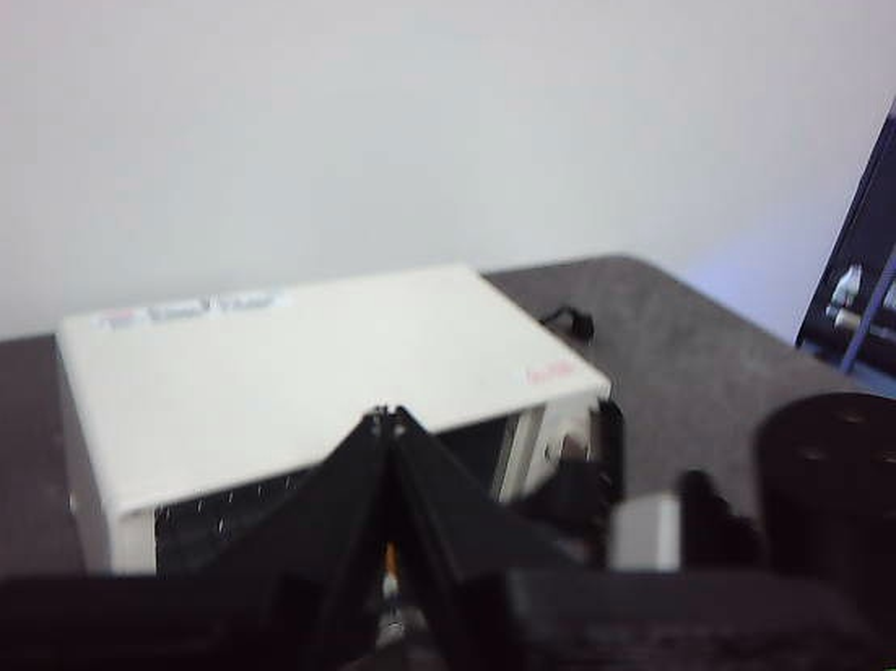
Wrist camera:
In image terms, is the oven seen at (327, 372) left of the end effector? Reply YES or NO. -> YES
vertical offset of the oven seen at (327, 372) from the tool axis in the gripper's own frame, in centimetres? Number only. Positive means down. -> 17.1
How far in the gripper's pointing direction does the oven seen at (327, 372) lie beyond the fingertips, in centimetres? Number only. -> 36.0
